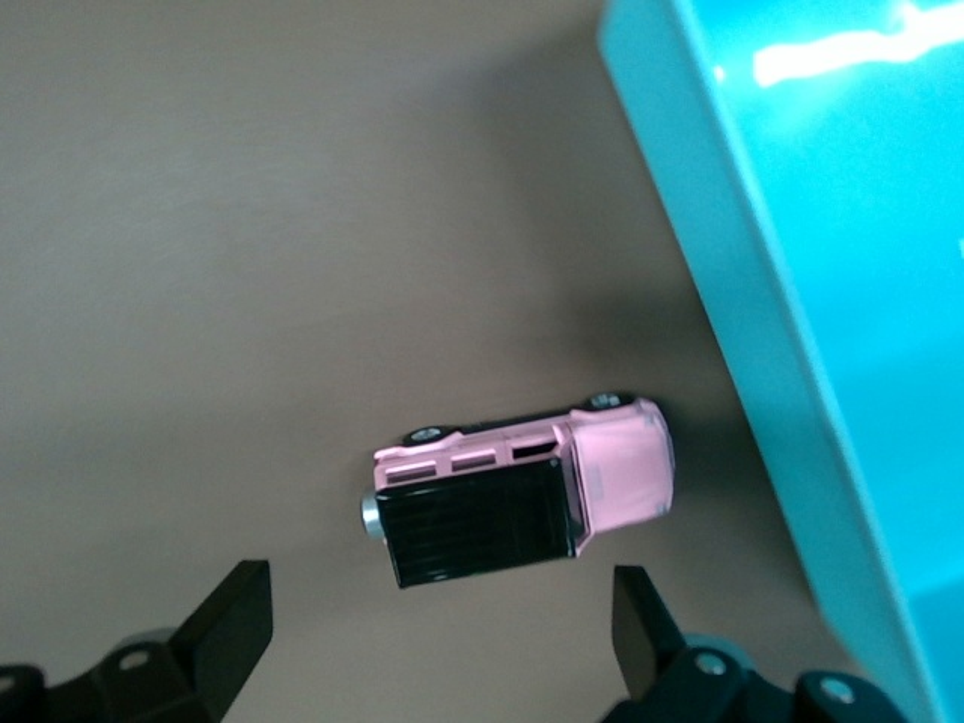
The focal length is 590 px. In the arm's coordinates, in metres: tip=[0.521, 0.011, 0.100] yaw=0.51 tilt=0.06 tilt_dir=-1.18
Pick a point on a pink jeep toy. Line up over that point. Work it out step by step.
Pink jeep toy: pixel (490, 496)
Spot straight below the gripper: (457, 488)
Gap right in the picture ≈ 0.013 m
Gap up in the picture ≈ -0.003 m
Picture right, in the arm's axes = (cos(yaw), sin(yaw)) = (cos(0.51), sin(0.51)) = (0.873, 0.488)
Picture up, in the arm's axes = (-sin(yaw), cos(yaw)) = (-0.488, 0.873)
Move = gap right * picture right + gap up * picture up = 0.013 * (0.873, 0.488) + (-0.003) * (-0.488, 0.873) = (0.013, 0.004) m
Target = tip + move = (0.521, 0.011) + (0.013, 0.004) = (0.534, 0.015) m
Distance to move = sqrt(0.013^2 + 0.004^2) = 0.014 m
Already lined up (within 0.02 m)? 0.014 < 0.02, so yes
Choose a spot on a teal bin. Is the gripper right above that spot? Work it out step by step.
Teal bin: pixel (799, 127)
Spot straight below the gripper: (457, 488)
Gap right in the picture ≈ 0.144 m
Gap up in the picture ≈ 0.142 m
Picture right, in the arm's axes = (cos(yaw), sin(yaw)) = (cos(0.51), sin(0.51)) = (0.873, 0.488)
Picture up, in the arm's axes = (-sin(yaw), cos(yaw)) = (-0.488, 0.873)
Move = gap right * picture right + gap up * picture up = 0.144 * (0.873, 0.488) + 0.142 * (-0.488, 0.873) = (0.056, 0.194) m
Target = tip + move = (0.521, 0.011) + (0.056, 0.194) = (0.577, 0.205) m
Distance to move = sqrt(0.056^2 + 0.194^2) = 0.202 m
Lined up (within 0.02 m)? 0.202 >= 0.02, so no
